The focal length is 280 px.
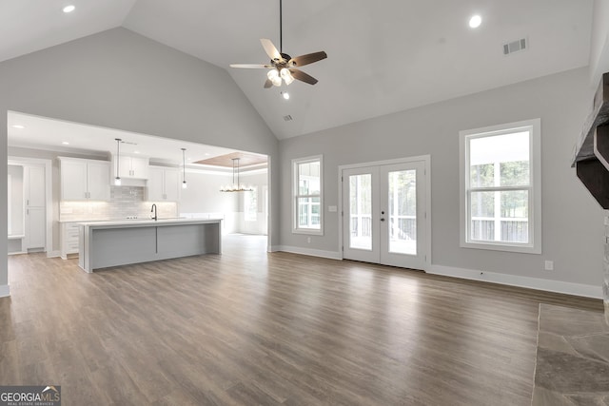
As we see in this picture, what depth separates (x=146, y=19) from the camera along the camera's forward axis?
475 cm

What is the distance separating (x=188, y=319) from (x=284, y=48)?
480 centimetres

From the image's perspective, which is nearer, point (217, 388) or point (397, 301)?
point (217, 388)

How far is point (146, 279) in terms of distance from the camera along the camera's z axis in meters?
4.79

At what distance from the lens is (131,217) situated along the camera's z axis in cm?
863

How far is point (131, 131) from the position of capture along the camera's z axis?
5.12 m

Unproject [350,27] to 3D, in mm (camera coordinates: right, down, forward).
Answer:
(732, -2793, 4500)

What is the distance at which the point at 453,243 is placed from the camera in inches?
193

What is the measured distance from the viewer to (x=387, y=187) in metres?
5.78

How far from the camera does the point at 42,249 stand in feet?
25.3

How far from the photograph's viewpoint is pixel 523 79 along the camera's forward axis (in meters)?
4.20

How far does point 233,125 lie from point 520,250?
6.08 metres

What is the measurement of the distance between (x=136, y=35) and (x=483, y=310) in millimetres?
6912

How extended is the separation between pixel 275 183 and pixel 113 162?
4.57 meters

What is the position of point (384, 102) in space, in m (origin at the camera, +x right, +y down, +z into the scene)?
(1.57, -1.96, 5.52)

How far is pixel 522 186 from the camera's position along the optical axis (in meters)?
4.25

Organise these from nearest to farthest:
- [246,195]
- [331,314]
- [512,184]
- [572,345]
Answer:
[572,345], [331,314], [512,184], [246,195]

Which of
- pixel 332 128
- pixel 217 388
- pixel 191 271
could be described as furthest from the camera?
pixel 332 128

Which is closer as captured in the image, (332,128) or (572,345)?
(572,345)

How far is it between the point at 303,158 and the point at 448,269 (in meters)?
4.17

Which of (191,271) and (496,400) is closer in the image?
(496,400)

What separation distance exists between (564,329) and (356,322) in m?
1.68

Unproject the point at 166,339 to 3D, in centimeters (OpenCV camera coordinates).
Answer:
(-126, 125, 259)
